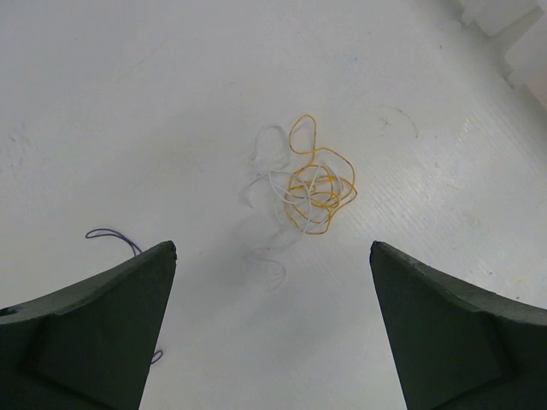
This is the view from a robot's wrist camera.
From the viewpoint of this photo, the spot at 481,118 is 29.7 cm away.
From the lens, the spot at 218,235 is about 32.8 cm away.
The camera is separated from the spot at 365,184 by 30.9 cm.
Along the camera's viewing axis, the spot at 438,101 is 30.4 cm out.
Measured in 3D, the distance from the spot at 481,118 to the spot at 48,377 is 34.6 cm.
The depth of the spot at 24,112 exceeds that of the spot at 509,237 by 8.5 cm.
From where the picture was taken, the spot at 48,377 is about 6.7 cm away.
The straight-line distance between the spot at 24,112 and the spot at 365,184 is 38.1 cm.
